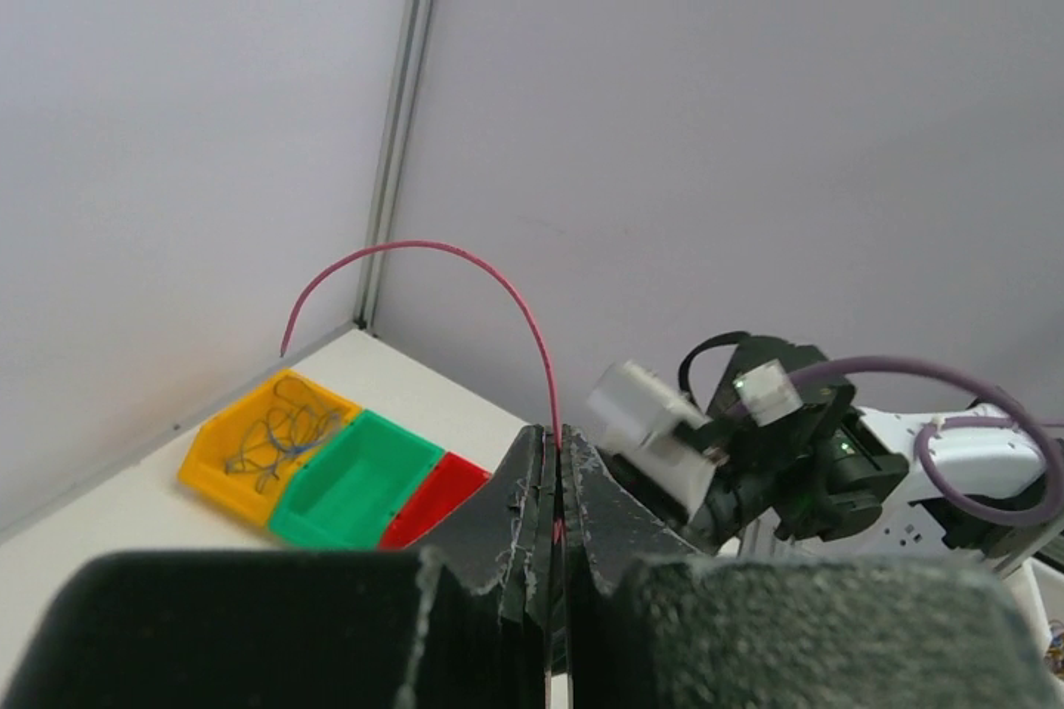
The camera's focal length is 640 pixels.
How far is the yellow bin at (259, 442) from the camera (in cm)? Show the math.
Physical span ≈ 17.9 cm
Edges: (214, 499), (312, 381)
Span in the image = √((312 − 214)² + (499 − 381)²) = 153 px
Distance from the camera = focal length × physical span ÷ span in the image = 640 × 17.9 ÷ 153 = 74.9 cm
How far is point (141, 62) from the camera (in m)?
0.55
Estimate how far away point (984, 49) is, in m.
0.66
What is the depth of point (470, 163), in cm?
90.5
